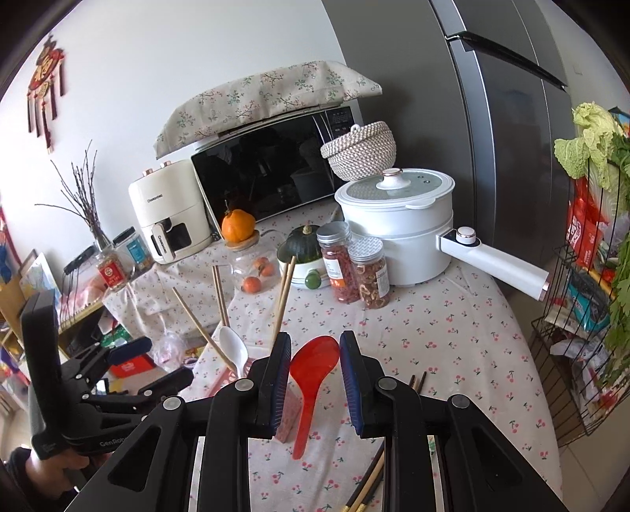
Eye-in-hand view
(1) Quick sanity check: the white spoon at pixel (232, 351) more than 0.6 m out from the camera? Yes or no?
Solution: No
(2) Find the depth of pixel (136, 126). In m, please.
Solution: Approximately 0.597 m.
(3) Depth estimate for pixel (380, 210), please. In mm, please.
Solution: I'd estimate 362 mm.
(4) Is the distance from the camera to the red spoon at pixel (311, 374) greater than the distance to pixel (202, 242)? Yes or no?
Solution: No
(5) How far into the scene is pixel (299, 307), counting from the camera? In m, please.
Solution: About 0.494 m.
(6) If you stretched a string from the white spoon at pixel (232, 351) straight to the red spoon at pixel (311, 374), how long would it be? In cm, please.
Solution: 18.3 cm
